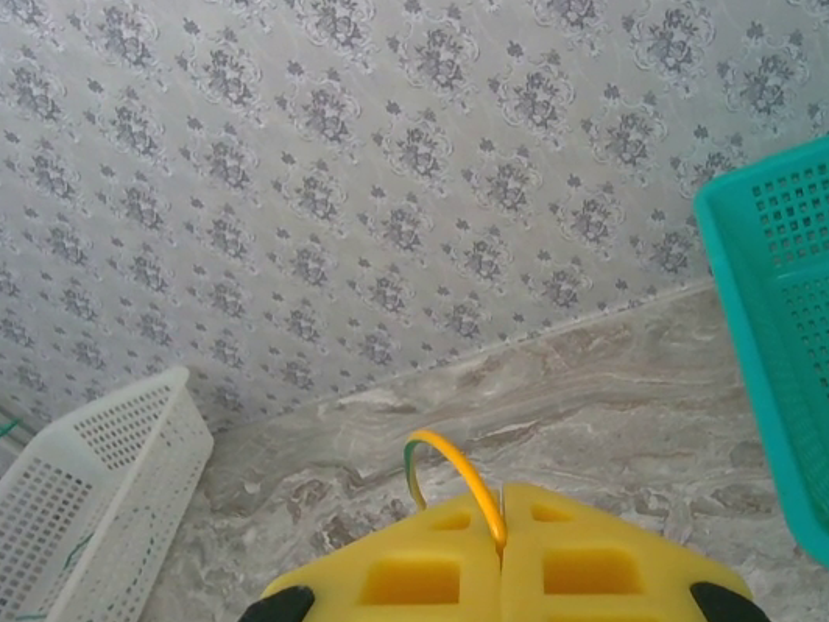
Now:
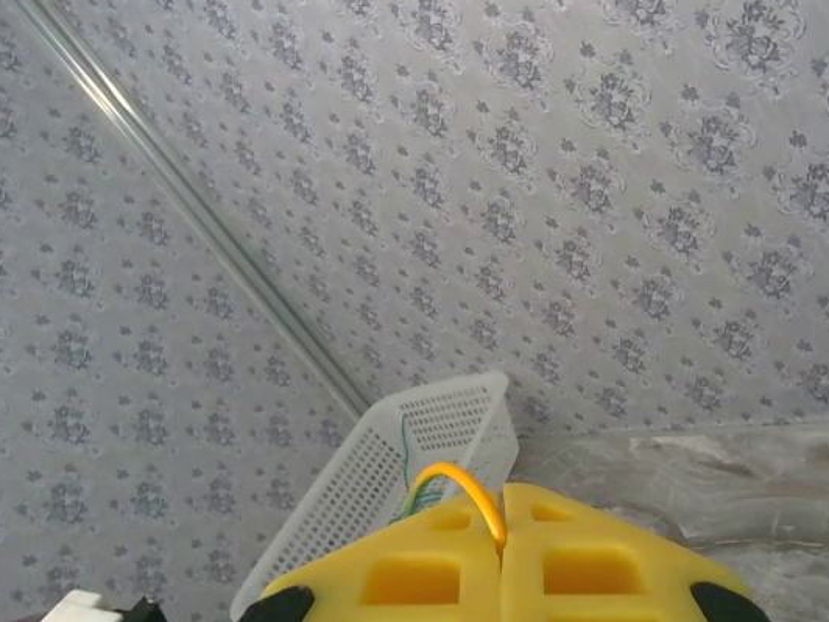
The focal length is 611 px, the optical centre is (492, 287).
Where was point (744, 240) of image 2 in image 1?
[372, 202]
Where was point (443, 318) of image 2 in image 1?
[105, 320]
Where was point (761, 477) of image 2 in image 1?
[422, 411]
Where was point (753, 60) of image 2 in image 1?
[341, 37]
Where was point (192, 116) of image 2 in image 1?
out of view
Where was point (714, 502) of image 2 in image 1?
[386, 441]
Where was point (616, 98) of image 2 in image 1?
[230, 75]
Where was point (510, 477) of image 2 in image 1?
[206, 472]
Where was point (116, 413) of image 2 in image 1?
out of view
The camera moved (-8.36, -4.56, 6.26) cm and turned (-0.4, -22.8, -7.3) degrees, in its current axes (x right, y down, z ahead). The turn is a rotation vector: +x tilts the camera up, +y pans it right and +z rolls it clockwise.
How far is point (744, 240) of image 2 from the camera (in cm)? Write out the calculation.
Match in image 1: (372, 202)
Lens distortion: small
Without the rotation = (372, 202) rotated by (0.4, 22.8, 7.3) degrees = (630, 198)
Parallax in x = 630 - 744 = -114 px
Pixels from centre = 630 - 492 = 138 px
Depth = (focal length × move right - pixels from centre × move ahead) / parallax = (611 × (-8.36) - 138 × 6.26) / (-114) = (-5107.96 - 863.88) / (-114) = -5971.84 / (-114) = 52.4 cm
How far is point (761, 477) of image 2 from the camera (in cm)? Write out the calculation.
Match in image 1: (422, 411)
Lens distortion: small
Without the rotation = (422, 411) rotated by (0.4, 22.8, 7.3) degrees = (654, 416)
Parallax in x = 654 - 761 = -107 px
Pixels from centre = 654 - 492 = 162 px
Depth = (focal length × move right - pixels from centre × move ahead) / parallax = (611 × (-8.36) - 162 × 6.26) / (-107) = (-5107.96 - 1014.12) / (-107) = -6122.08 / (-107) = 57.2 cm
